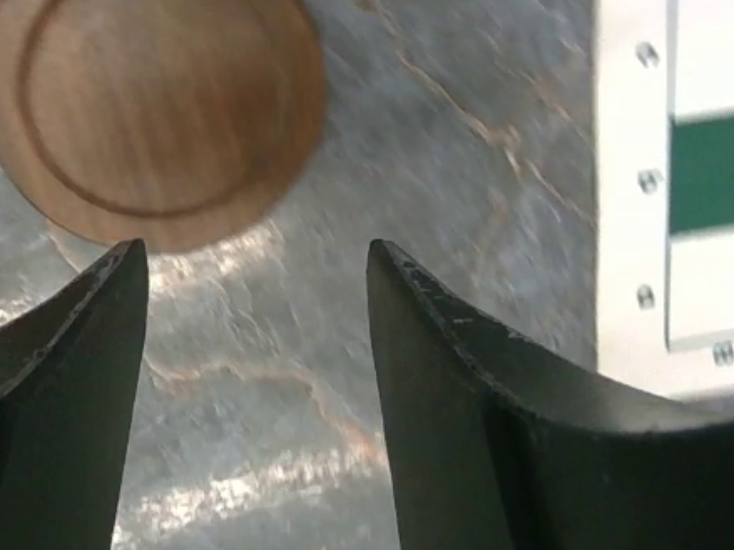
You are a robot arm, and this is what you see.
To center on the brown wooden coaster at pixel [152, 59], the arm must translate left.
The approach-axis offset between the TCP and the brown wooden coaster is 0.06 meters.
